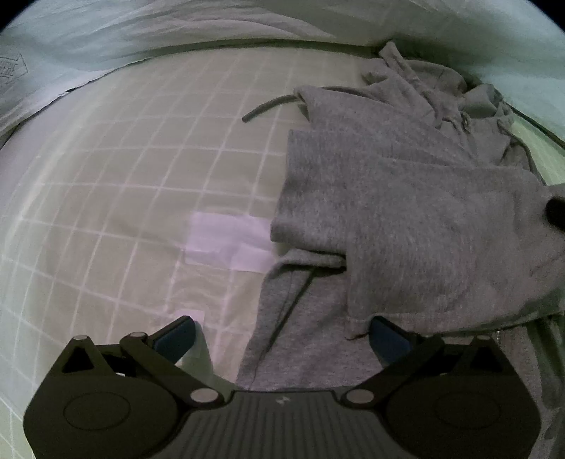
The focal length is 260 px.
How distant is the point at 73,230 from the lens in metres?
0.17

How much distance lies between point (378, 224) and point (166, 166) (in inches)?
6.58

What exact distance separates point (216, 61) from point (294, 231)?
0.29m

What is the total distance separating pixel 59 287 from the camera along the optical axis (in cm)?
14.8

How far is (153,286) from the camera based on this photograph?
152 millimetres

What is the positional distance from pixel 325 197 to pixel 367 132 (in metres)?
0.08

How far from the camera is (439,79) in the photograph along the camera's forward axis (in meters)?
0.25

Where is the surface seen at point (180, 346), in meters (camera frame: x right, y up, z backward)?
(-0.048, -0.044, -0.114)

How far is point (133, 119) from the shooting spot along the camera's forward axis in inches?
8.81

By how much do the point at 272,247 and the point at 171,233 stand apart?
0.230 feet

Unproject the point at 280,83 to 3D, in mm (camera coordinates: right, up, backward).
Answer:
(-1, 189, -244)

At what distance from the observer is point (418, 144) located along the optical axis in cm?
18.2

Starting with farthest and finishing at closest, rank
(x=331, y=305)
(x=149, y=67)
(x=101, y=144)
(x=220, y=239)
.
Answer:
(x=149, y=67) > (x=101, y=144) > (x=220, y=239) > (x=331, y=305)

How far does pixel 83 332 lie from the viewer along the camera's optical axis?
13.6cm

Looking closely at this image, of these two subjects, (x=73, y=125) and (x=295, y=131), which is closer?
(x=295, y=131)

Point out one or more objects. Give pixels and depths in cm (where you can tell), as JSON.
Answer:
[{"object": "pale quilt", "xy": [177, 32]}, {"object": "pale green checked sheet", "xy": [124, 194], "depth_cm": 18.2}, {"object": "dark drawstring", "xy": [268, 106], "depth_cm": 22.5}, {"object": "grey hoodie", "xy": [406, 212], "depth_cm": 14.9}]

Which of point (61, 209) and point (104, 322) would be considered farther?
point (61, 209)

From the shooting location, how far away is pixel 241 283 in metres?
0.15
